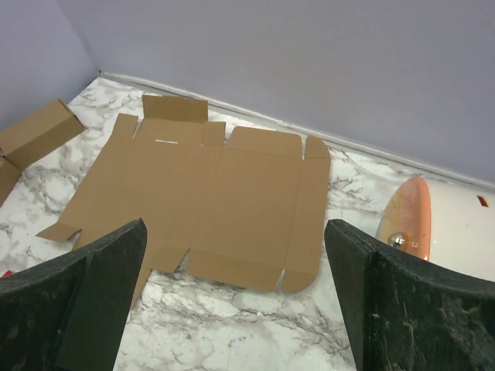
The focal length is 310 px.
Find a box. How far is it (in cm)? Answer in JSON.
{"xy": [39, 134], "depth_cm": 72.2}
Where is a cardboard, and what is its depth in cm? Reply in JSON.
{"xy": [241, 205], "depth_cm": 62.7}
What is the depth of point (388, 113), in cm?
59.9
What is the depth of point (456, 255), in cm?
28.4
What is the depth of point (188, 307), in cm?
52.7
